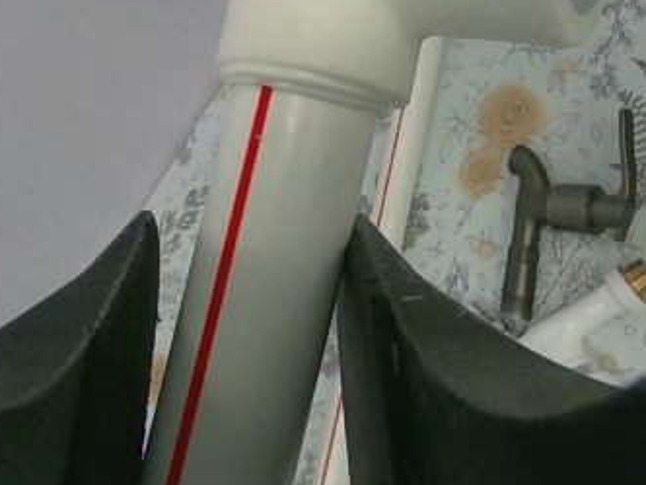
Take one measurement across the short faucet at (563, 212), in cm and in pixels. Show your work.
Actual size ≈ 6.8 cm
Opposite edges: (513, 210), (634, 217)
Size in pixels = sqrt((634 - 513)^2 + (217 - 210)^2) = 121 px
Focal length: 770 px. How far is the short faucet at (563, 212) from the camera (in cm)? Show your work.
Distance = focal length * actual size / size in pixels = 770 * 6.8 / 121 = 43.3 cm
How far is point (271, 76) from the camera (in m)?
0.12
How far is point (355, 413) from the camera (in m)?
0.12
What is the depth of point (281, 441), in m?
0.12
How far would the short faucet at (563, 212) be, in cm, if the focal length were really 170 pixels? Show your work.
Distance = focal length * actual size / size in pixels = 170 * 6.8 / 121 = 9.6 cm
